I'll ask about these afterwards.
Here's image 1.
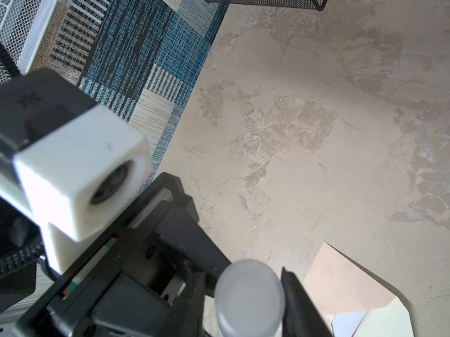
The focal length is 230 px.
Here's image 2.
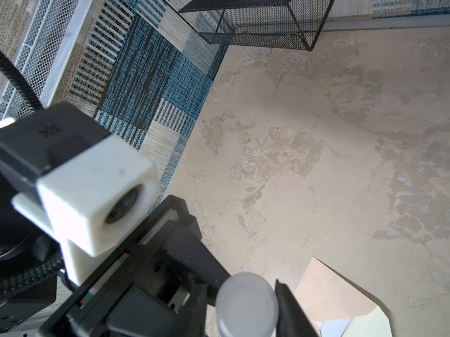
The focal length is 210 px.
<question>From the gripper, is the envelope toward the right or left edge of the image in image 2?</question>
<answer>right</answer>
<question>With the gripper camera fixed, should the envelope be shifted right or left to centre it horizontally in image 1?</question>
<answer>left</answer>
